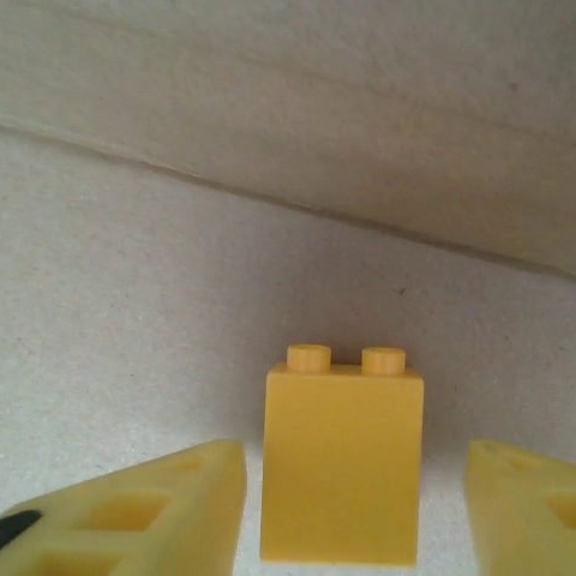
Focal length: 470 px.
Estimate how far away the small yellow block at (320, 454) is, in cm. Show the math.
True span ≈ 3.0 cm
Edges: (265, 452), (421, 458)
Apparent span = sqrt((421 - 265)^2 + (458 - 452)^2) = 156 px
Distance = focal length * true span / apparent span = 470 * 3.0 / 156 = 9.0 cm
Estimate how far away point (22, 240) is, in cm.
11.5
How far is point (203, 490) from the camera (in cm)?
7.2
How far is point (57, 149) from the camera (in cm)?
11.3
